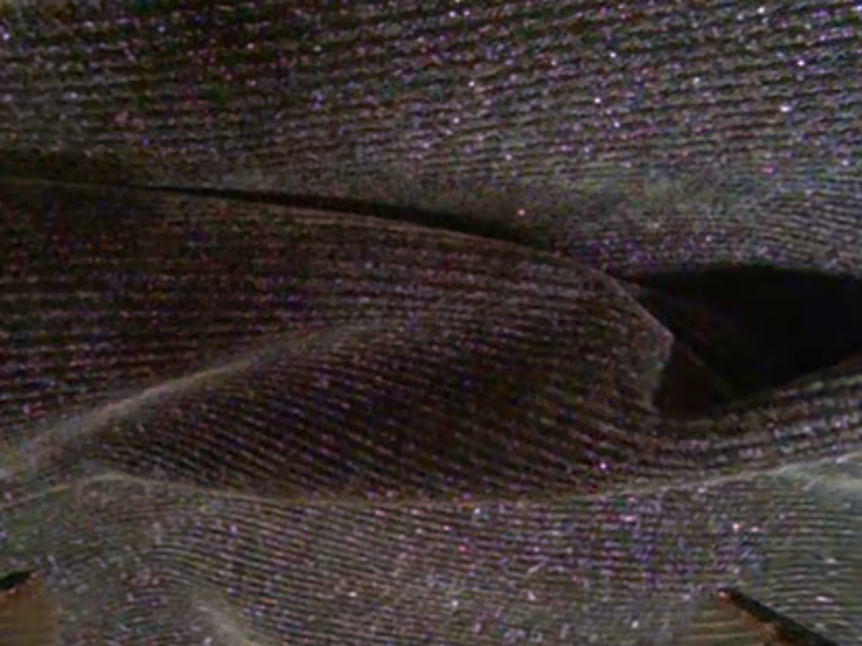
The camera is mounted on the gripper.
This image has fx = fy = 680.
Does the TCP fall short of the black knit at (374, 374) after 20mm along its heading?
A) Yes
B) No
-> A)
